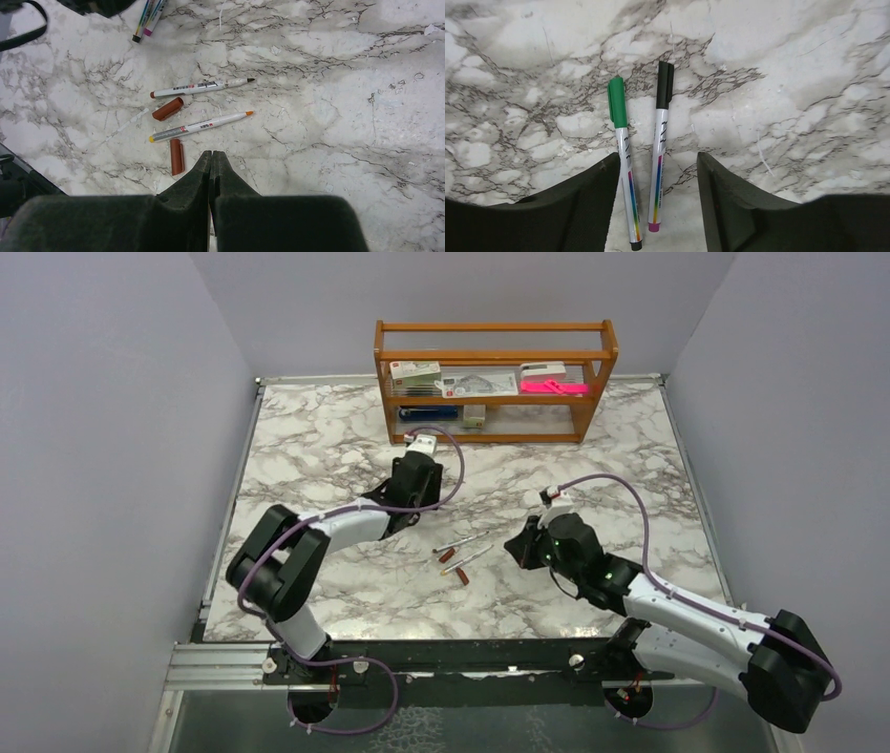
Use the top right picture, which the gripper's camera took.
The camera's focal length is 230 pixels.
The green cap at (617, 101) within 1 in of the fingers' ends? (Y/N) N
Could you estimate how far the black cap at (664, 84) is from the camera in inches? approximately 7.4 in
